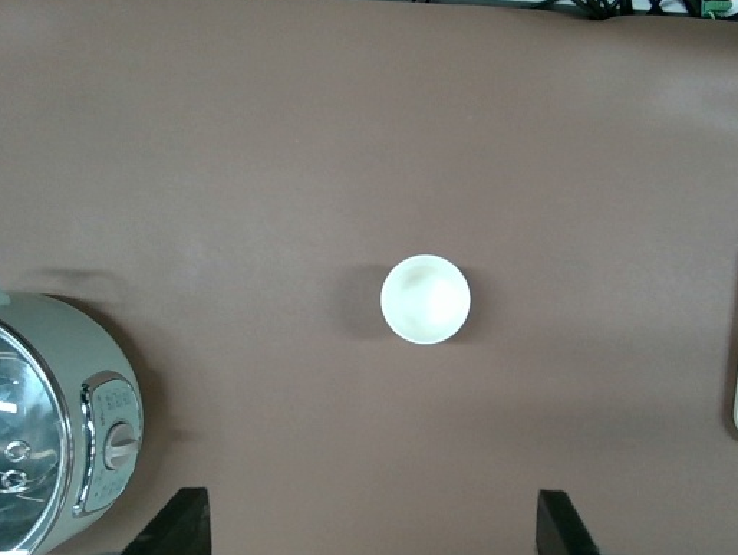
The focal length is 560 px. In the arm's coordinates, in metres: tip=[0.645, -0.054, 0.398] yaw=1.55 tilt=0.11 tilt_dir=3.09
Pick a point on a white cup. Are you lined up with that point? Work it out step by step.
White cup: at (424, 292)
Spot straight below the gripper: (397, 379)
Offset right in the image ~ 0.027 m
Offset up in the image ~ 0.086 m
Image right, in the arm's axes = (cos(yaw), sin(yaw)) = (cos(1.55), sin(1.55)) = (0.021, 1.000)
Image up, in the arm's axes = (-sin(yaw), cos(yaw)) = (-1.000, 0.021)
Move = offset right * image right + offset up * image up = 0.027 * (0.021, 1.000) + 0.086 * (-1.000, 0.021) = (-0.085, 0.029) m
Goal = tip + move = (0.645, -0.054) + (-0.085, 0.029) = (0.560, -0.025) m
Distance to move = sqrt((-0.085)**2 + 0.029**2) = 0.090 m
Lined up (within 0.02 m)? 0.090 >= 0.02, so no
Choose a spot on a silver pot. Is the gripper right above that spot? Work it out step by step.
Silver pot: at (73, 388)
Spot straight below the gripper: (397, 379)
Offset right in the image ~ -0.261 m
Offset up in the image ~ 0.009 m
Image right, in the arm's axes = (cos(yaw), sin(yaw)) = (cos(1.55), sin(1.55)) = (0.021, 1.000)
Image up, in the arm's axes = (-sin(yaw), cos(yaw)) = (-1.000, 0.021)
Move = offset right * image right + offset up * image up = -0.261 * (0.021, 1.000) + 0.009 * (-1.000, 0.021) = (-0.014, -0.261) m
Goal = tip + move = (0.645, -0.054) + (-0.014, -0.261) = (0.631, -0.315) m
Distance to move = sqrt((-0.014)**2 + (-0.261)**2) = 0.261 m
Lined up (within 0.02 m)? 0.261 >= 0.02, so no
